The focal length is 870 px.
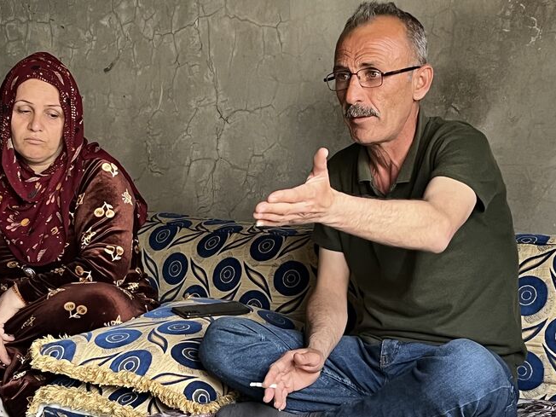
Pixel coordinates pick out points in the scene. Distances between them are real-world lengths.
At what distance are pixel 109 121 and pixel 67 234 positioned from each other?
0.99 meters

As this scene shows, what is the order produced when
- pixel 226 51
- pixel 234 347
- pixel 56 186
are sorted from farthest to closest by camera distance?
pixel 226 51 → pixel 56 186 → pixel 234 347

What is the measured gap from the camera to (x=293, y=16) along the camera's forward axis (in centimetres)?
313

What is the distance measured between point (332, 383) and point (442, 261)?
390 millimetres

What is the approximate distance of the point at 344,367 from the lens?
83.2 inches

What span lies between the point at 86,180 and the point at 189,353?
2.53 ft

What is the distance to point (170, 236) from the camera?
9.55ft

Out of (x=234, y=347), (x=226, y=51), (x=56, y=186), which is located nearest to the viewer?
(x=234, y=347)

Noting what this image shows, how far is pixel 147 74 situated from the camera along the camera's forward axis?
11.3 ft

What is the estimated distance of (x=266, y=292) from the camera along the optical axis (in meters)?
2.67

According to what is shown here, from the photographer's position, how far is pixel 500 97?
2779 millimetres

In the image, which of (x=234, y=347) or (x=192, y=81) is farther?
(x=192, y=81)

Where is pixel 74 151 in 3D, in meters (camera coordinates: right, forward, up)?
(-0.63, 2.70, 0.18)

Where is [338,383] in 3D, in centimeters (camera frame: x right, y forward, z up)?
(15, 209, -42)

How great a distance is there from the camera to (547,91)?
2.71 meters

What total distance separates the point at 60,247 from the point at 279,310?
27.3 inches

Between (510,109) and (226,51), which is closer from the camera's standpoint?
(510,109)

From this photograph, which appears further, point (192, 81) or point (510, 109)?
point (192, 81)

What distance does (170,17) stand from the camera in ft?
11.1

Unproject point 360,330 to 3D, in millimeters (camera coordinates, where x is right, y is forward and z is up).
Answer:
(215, 2287, -319)

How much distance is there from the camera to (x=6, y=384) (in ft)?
7.48

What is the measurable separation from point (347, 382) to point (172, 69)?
5.64 feet

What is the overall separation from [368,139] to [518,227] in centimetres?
83
